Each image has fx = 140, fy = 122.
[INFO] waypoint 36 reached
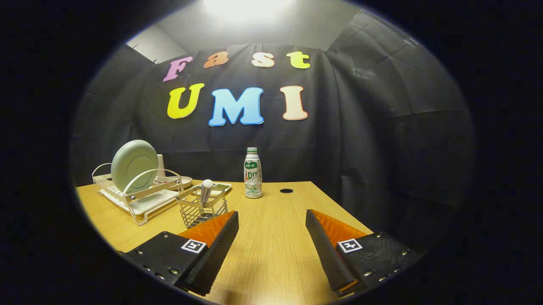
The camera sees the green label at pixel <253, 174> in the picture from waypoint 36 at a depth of 18.4 inches.
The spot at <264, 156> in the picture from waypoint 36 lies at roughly 32.8 inches from the camera.
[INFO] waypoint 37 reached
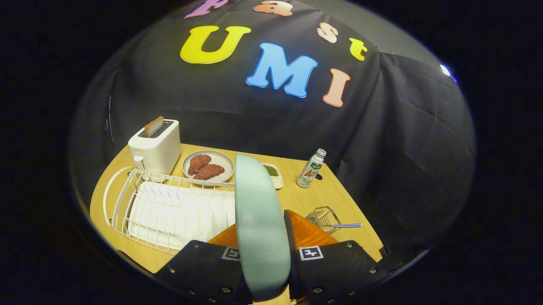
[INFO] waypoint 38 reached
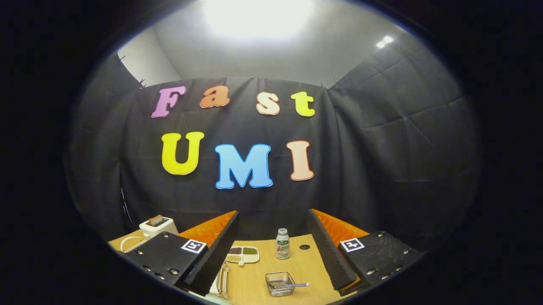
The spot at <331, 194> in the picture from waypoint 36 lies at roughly 33.9 inches from the camera.
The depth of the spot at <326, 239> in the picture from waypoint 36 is 3.2 inches.
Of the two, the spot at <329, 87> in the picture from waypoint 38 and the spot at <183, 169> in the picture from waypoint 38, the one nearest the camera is the spot at <183, 169> in the picture from waypoint 38.
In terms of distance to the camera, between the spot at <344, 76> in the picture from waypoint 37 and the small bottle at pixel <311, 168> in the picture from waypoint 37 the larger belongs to the spot at <344, 76> in the picture from waypoint 37.
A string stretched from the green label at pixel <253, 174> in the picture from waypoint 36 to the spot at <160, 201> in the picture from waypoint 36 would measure 13.6 inches.
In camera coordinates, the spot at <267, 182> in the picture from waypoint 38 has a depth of 32.6 inches.
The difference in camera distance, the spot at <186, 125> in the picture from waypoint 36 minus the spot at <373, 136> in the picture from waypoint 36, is 6.7 inches.
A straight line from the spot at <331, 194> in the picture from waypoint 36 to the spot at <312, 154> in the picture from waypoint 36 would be 13.5 inches long.
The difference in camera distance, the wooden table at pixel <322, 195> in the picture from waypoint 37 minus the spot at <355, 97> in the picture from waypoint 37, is -7.3 inches.
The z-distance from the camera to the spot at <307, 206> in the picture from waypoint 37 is 19.7 inches.
